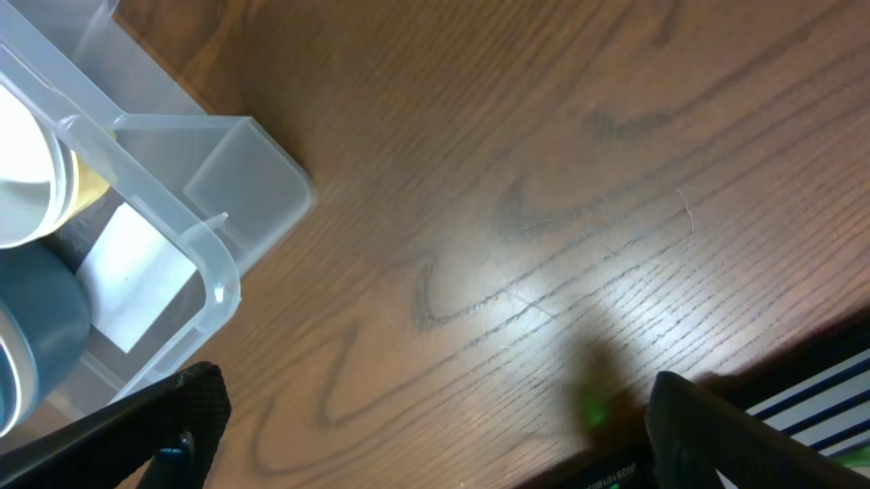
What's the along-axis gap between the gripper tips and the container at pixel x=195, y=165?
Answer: 0.218 m.
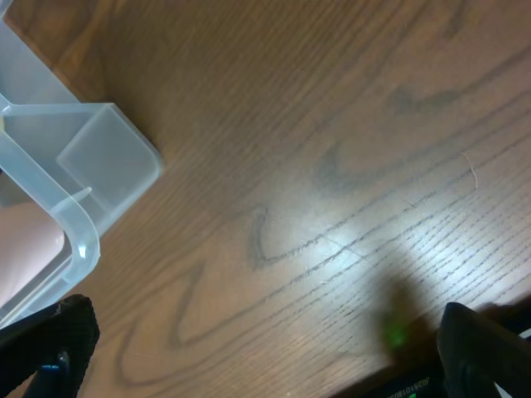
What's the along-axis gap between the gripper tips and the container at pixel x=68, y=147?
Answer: 0.217 m.
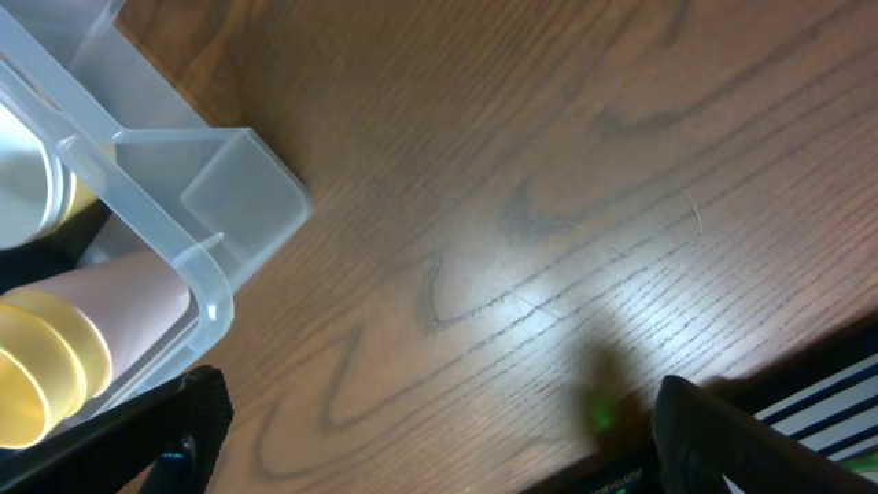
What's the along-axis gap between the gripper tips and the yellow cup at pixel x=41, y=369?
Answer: 0.092 m.
